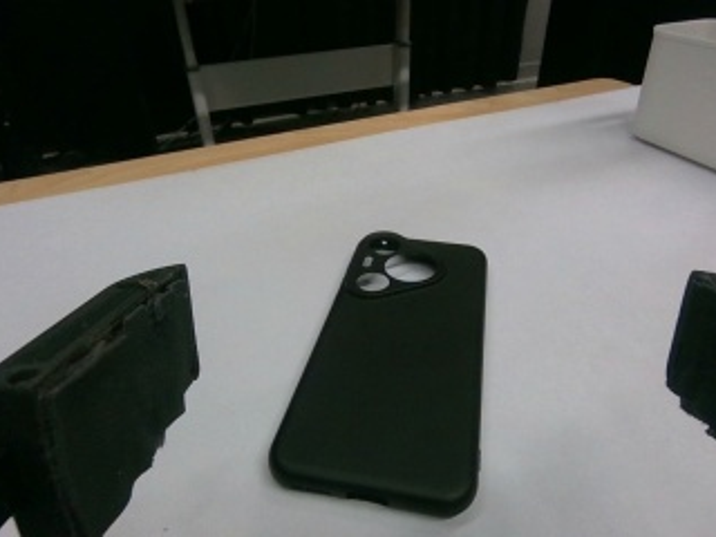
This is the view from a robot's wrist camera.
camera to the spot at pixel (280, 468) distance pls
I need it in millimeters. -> The camera is 177mm from the spot at pixel (280, 468).
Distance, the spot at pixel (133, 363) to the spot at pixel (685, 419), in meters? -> I get 0.218m.
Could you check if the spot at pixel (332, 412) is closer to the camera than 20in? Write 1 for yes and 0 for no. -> 1
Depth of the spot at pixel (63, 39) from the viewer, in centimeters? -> I'd estimate 149.3cm.
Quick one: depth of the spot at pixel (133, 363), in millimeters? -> Roughly 72mm.
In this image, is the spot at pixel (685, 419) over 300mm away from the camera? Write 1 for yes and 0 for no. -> 0
